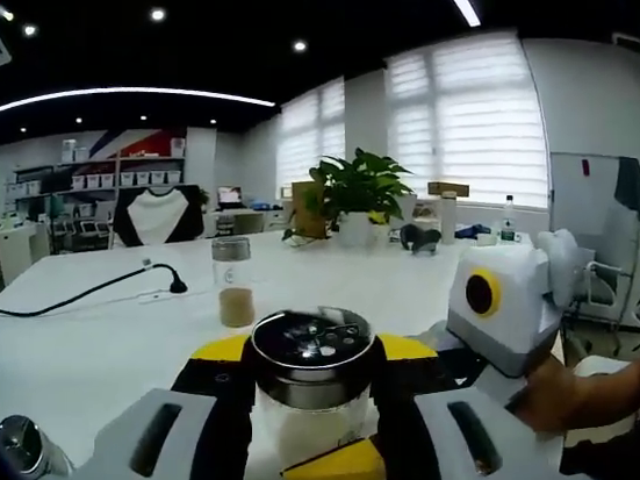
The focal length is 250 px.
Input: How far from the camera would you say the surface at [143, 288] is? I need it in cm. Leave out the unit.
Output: 40.4
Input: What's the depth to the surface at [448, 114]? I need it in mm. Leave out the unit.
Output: 1935
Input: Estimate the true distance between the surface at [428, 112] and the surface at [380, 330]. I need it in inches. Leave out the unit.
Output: 98.7
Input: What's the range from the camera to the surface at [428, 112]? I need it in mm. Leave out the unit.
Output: 2099
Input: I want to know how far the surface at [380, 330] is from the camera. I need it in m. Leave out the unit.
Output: 0.321
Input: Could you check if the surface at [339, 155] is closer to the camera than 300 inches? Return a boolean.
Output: True
